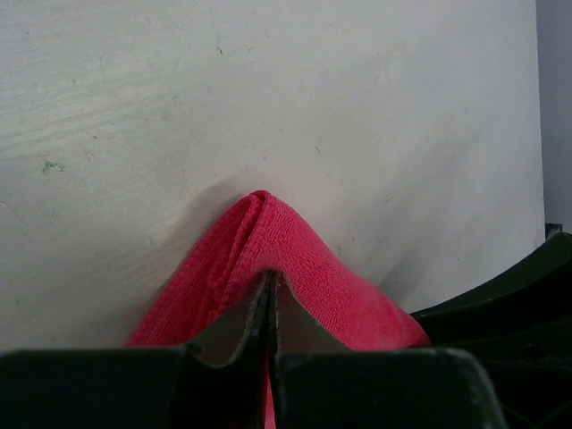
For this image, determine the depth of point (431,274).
Maybe 309 millimeters.
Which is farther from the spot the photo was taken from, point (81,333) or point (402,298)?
Point (402,298) is further away.
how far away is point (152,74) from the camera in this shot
I'd estimate 138 millimeters.
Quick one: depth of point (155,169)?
Looks like 142 millimeters.
